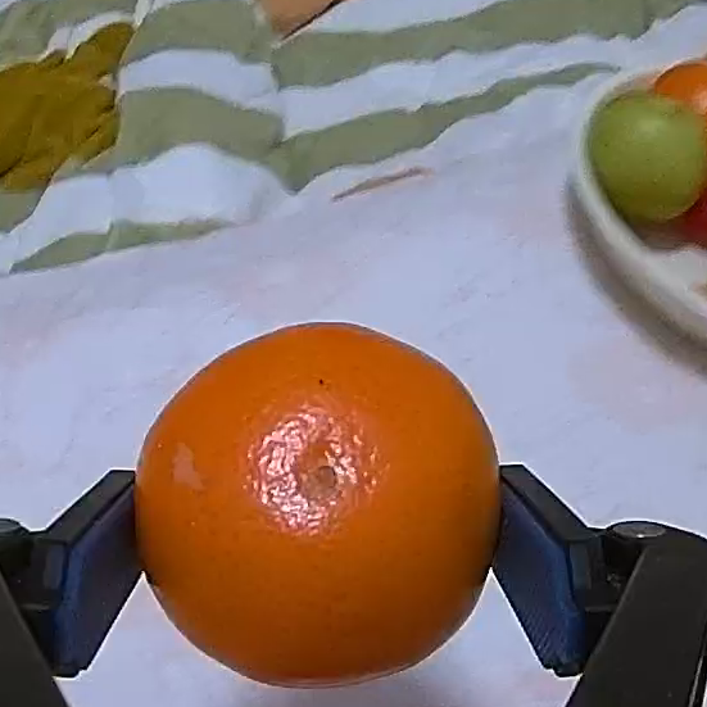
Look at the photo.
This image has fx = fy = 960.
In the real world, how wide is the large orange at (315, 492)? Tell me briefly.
My estimate is 2.1 inches.
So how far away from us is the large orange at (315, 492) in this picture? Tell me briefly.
It's about 4.9 inches away.
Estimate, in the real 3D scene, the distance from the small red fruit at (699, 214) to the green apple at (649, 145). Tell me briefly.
Estimated: 1.7 inches.
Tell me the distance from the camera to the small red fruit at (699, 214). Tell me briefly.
Somewhere near 14.7 inches.
